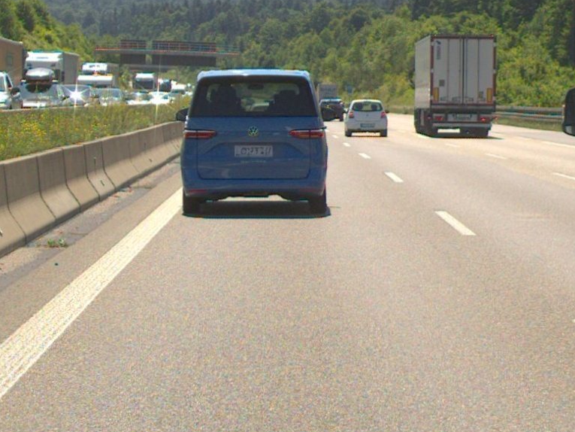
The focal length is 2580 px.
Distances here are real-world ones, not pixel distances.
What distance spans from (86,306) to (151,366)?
369 cm

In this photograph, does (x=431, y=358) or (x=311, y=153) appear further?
(x=311, y=153)

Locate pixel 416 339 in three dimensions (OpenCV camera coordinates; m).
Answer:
(0.79, 0.75, 15.85)

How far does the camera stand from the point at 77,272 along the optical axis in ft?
70.6

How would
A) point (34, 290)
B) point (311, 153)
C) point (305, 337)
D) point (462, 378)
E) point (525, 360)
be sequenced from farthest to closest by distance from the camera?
point (311, 153) > point (34, 290) > point (305, 337) > point (525, 360) > point (462, 378)

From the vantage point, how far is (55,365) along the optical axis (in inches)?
560

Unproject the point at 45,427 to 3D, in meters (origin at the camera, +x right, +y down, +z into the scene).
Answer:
(-1.10, 0.95, 11.71)

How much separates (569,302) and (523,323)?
1.64m

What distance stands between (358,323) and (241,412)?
15.6ft

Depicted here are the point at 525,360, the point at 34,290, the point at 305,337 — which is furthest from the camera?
the point at 34,290

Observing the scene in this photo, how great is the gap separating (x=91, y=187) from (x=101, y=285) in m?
13.5

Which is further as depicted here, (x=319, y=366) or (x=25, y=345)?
(x=25, y=345)

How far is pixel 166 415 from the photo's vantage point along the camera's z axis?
40.1ft

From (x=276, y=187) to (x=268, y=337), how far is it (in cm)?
1532

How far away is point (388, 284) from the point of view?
65.4 ft

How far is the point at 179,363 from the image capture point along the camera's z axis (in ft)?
47.4

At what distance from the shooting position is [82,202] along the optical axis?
31.1m

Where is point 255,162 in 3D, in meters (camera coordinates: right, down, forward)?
(-0.38, -0.65, 31.38)

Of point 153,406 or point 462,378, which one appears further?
point 462,378

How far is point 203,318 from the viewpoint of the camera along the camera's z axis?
1726cm

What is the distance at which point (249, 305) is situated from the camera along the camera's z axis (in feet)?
59.6

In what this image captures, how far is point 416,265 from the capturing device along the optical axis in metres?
22.6

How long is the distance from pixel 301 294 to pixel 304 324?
220cm
